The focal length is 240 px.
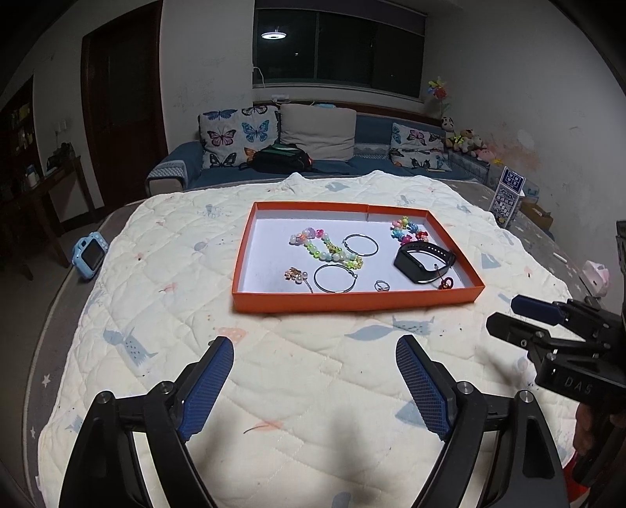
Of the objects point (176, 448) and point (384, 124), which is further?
point (384, 124)

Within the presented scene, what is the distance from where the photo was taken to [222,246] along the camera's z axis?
1.046 ft

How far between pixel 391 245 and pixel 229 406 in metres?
0.295

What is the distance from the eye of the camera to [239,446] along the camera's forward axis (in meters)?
0.143

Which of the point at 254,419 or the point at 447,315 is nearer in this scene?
the point at 254,419

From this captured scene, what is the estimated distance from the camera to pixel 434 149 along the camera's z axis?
1.841 m

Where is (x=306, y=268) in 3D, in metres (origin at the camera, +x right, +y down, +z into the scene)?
(-0.009, -0.004, 0.293)

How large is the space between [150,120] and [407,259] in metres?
2.262

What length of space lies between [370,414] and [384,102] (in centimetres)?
298.2

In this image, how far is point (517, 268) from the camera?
31.2 centimetres

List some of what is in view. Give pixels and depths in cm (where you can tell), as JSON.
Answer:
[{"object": "pearl charm", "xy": [295, 274], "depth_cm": 28.3}, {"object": "cream blanket", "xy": [297, 375], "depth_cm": 19.4}, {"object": "green-and-pastel bead bracelet", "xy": [329, 248]}, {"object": "small ring", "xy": [382, 286]}, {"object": "orange tray", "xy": [352, 303], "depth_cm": 23.8}, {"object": "red charm", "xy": [446, 282], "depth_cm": 27.3}]

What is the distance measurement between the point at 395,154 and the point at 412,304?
2010mm

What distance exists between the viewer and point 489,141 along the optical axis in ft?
5.061

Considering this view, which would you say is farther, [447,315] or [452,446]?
[447,315]

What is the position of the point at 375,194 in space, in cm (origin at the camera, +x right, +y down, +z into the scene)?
(12.7, -16.1, 46.8)

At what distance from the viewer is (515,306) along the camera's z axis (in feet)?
0.543

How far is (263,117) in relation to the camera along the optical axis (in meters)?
1.498

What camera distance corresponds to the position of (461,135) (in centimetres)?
176.7
